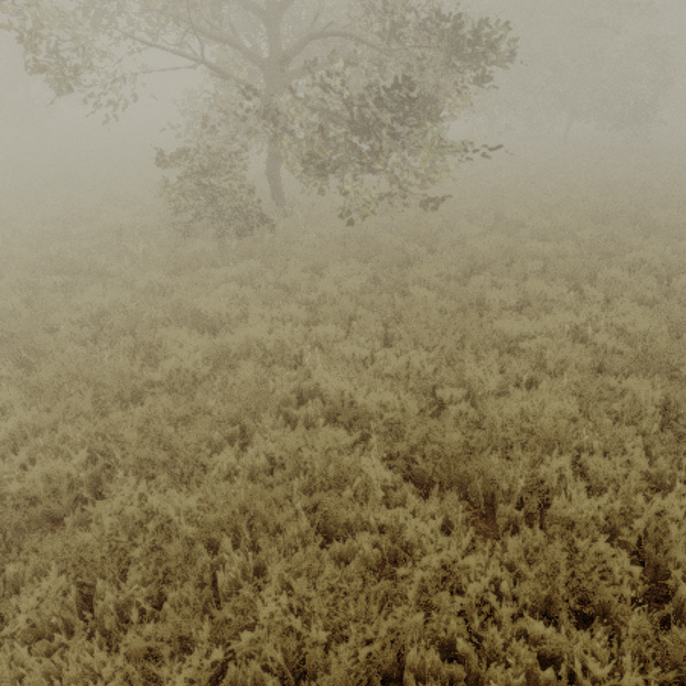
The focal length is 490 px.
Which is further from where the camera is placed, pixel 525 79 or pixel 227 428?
pixel 525 79

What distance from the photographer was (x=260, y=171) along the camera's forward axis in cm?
2142

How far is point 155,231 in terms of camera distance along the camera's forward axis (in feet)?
43.3

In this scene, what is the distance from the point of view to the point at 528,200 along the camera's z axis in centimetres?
1526

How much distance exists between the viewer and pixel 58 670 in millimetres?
3813

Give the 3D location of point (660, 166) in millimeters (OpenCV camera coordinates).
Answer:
(14344, -7942, 19867)

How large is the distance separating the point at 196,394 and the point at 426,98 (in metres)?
8.33

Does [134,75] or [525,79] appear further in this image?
[525,79]

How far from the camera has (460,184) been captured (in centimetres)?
1820

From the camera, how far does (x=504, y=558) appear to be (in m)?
4.33

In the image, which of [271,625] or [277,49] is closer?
[271,625]

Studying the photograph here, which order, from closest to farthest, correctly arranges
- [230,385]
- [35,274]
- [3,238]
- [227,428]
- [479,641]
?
[479,641] < [227,428] < [230,385] < [35,274] < [3,238]

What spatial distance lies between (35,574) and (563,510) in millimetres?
4444

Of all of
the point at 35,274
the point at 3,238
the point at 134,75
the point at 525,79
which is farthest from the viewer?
the point at 525,79

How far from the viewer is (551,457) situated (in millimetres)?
5084

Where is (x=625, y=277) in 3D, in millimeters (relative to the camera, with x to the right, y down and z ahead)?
(5473, -1260, 8776)

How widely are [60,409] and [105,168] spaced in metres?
19.6

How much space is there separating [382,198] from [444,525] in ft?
19.9

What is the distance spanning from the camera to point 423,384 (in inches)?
255

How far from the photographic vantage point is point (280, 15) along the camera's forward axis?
1178 centimetres

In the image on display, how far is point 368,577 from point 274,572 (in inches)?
36.2

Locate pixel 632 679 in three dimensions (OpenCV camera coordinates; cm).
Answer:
(176, 202, 296)

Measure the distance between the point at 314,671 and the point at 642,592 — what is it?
2707 mm
